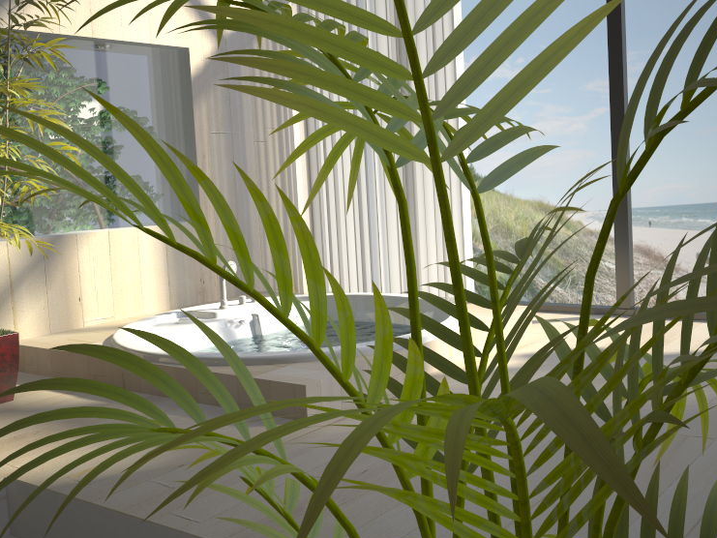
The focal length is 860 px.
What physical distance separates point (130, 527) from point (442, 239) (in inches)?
119

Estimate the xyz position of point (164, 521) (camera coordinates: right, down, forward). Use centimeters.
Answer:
(-47, 61, 210)

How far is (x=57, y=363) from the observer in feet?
12.2

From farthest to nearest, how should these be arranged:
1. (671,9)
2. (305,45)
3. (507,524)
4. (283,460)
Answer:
1. (671,9)
2. (507,524)
3. (305,45)
4. (283,460)

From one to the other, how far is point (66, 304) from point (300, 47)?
3824 mm

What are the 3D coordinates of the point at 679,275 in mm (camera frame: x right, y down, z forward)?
(5233, 100, 13899)

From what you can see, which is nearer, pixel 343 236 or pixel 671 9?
pixel 343 236

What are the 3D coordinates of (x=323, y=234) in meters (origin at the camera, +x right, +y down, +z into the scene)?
(-0.22, -0.22, 5.43)

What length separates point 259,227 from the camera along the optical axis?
5232 mm

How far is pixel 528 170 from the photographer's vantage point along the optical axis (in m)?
14.1

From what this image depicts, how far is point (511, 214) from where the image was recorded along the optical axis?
14.2m

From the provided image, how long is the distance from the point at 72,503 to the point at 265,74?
3458 millimetres

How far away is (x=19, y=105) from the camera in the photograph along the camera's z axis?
3.30 meters

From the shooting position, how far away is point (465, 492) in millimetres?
516

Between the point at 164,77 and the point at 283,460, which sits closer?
the point at 283,460

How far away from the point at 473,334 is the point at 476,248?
10.6m

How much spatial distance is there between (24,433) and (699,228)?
1269cm

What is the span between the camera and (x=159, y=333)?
3971mm

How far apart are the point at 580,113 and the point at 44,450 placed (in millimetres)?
12521

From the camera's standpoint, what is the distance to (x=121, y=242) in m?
4.43

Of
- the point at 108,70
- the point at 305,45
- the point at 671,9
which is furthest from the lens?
the point at 671,9

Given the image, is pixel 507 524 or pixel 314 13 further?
pixel 314 13

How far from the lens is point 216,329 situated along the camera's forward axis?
420cm
